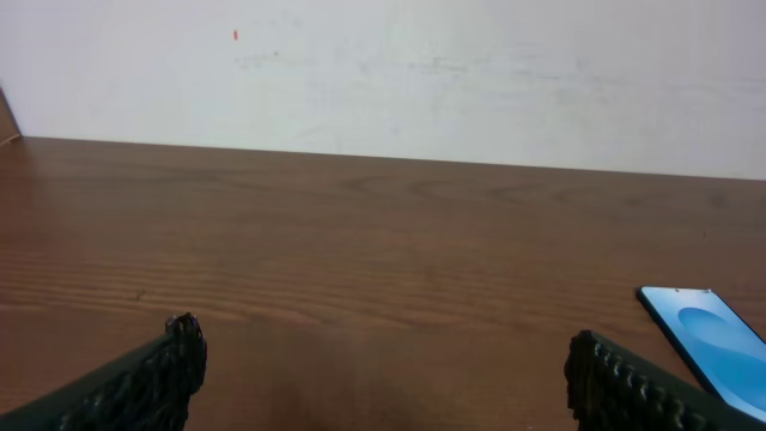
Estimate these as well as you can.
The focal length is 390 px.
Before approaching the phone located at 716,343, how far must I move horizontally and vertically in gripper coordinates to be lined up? You'd move 271 millimetres right and 160 millimetres down.
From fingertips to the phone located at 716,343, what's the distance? Distance is 356 millimetres.
